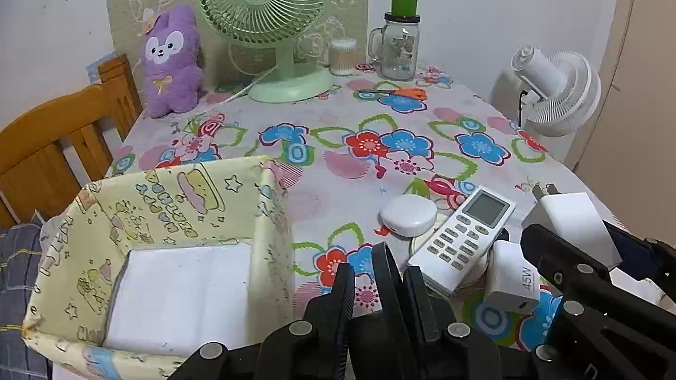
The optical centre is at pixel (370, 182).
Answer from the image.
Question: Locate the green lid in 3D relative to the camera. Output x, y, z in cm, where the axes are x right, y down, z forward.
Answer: 5.6, -36.9, 47.6

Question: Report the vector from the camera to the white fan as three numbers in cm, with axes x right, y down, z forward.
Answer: 52.1, -30.8, 67.3

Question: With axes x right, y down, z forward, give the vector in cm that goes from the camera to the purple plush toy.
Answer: -37.9, -25.6, 40.7

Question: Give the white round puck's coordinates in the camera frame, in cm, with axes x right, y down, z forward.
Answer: 2.8, 1.6, 26.7

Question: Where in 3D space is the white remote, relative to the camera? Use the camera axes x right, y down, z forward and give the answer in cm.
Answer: 7.5, 3.3, 24.0

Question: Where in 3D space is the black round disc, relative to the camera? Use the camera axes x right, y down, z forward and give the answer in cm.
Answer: 0.6, 3.9, 7.3

